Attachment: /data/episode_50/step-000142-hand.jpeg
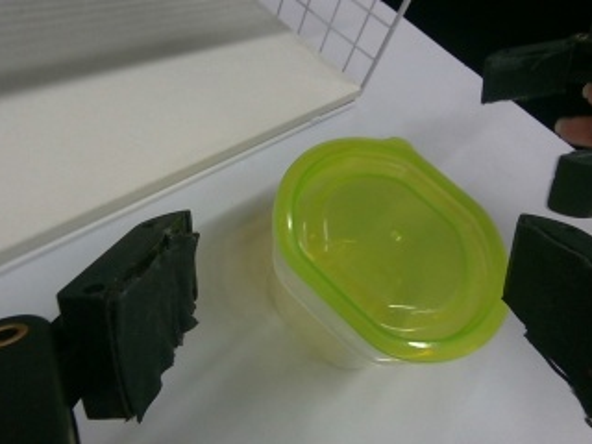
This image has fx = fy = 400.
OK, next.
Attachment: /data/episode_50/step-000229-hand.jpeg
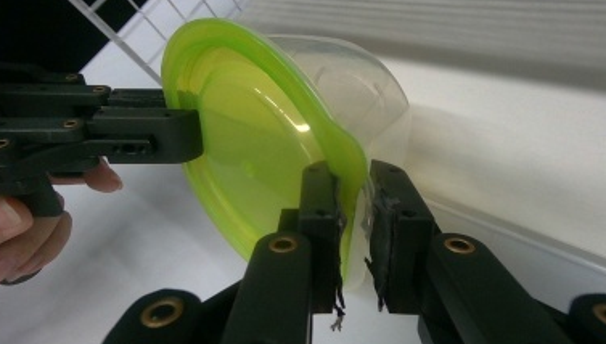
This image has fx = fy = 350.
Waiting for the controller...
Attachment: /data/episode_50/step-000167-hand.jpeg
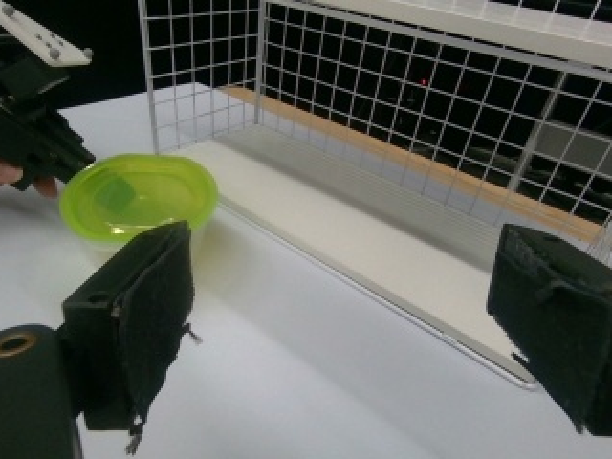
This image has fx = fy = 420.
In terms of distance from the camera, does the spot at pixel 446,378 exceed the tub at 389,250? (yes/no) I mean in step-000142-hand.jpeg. Yes.
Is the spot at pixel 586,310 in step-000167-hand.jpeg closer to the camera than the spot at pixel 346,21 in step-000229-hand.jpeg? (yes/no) Yes.
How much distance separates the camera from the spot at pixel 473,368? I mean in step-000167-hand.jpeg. Around 279 mm.
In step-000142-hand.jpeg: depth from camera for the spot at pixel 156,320 Around 80 mm.
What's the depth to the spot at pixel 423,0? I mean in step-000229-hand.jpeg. Around 242 mm.
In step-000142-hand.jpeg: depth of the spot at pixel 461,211 Around 185 mm.
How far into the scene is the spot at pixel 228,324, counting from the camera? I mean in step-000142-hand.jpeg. Around 183 mm.
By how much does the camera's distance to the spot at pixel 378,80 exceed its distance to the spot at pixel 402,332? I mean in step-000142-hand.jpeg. Around 218 mm.
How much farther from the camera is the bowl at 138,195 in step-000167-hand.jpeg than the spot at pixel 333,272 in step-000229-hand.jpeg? 248 mm.
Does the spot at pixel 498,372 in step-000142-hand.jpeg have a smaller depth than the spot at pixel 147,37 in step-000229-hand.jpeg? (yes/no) Yes.
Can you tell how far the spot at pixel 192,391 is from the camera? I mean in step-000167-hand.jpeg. Around 241 mm.
